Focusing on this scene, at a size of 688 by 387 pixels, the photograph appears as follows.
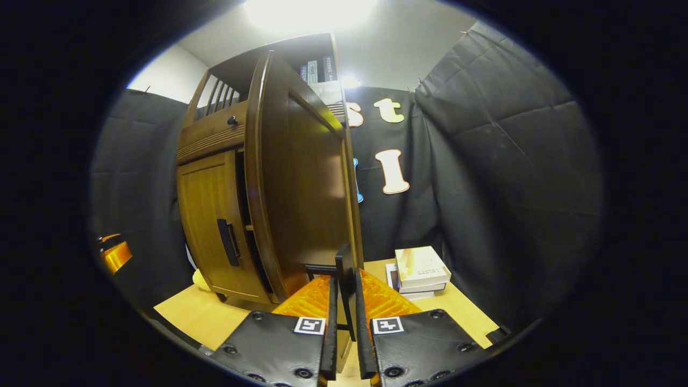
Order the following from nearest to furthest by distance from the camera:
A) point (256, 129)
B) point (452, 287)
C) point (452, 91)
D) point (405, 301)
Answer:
point (405, 301), point (256, 129), point (452, 287), point (452, 91)

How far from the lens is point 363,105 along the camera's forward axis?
111.4cm

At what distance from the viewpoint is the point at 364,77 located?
3.690ft

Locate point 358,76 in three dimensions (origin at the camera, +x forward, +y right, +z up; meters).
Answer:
(1.123, 0.113, 1.162)

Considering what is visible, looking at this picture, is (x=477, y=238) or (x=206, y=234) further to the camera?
(x=477, y=238)

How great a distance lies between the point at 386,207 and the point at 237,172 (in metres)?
0.913

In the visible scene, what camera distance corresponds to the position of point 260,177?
11.2cm

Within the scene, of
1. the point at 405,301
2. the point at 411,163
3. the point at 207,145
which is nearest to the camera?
the point at 405,301

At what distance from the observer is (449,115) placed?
28.64 inches

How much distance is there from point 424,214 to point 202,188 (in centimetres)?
117.3

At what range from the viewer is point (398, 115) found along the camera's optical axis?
1107 millimetres

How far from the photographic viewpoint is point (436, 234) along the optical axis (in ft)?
3.305

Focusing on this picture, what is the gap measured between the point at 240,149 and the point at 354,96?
111.7cm

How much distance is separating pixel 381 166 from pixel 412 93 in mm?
827

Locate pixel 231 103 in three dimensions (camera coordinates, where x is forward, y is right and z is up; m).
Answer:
(0.644, -0.611, 0.574)

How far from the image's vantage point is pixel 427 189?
3.489 feet

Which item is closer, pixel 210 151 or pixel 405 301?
pixel 405 301

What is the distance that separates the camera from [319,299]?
3.58 inches

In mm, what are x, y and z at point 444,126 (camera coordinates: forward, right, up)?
(808, 579, 473)

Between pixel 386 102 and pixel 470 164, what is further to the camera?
pixel 386 102

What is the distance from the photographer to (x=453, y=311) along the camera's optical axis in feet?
1.111

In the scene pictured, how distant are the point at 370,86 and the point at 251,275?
153.3 cm

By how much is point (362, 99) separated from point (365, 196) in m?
0.838
